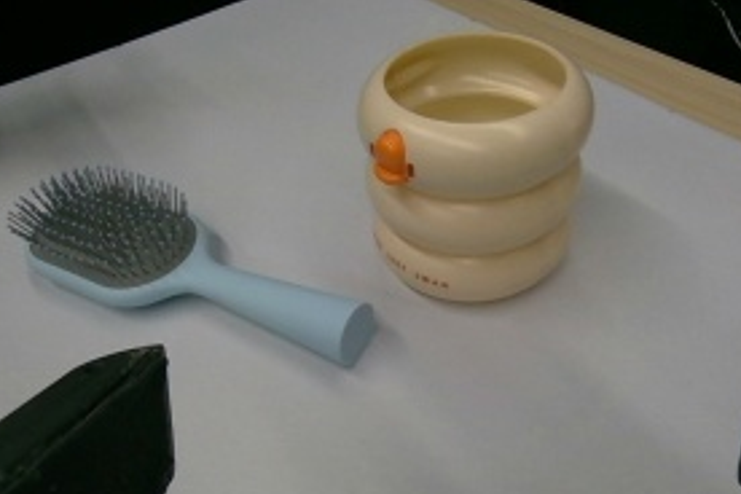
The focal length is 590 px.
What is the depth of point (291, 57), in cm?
48.7
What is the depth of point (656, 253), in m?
0.308
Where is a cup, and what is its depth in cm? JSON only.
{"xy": [476, 165], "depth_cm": 22.8}
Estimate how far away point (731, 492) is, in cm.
22.3
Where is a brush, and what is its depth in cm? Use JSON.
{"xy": [183, 267], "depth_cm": 30.5}
